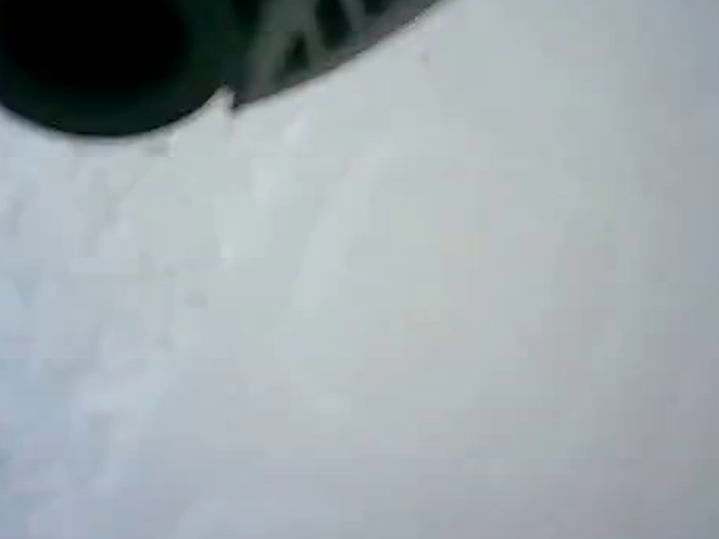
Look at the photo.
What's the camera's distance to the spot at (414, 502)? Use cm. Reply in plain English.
The camera sees the spot at (414, 502) at a depth of 26.6 cm.
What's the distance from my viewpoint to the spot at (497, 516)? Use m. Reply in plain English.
The z-distance from the camera to the spot at (497, 516) is 0.263 m.
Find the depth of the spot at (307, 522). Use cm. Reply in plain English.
In camera coordinates, the spot at (307, 522) has a depth of 26.9 cm.
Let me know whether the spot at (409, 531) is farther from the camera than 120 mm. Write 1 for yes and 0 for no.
1
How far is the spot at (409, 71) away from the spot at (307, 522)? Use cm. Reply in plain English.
The actual distance between the spot at (409, 71) and the spot at (307, 522) is close to 17.4 cm.
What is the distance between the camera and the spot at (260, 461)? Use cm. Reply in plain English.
The depth of the spot at (260, 461) is 27.1 cm.
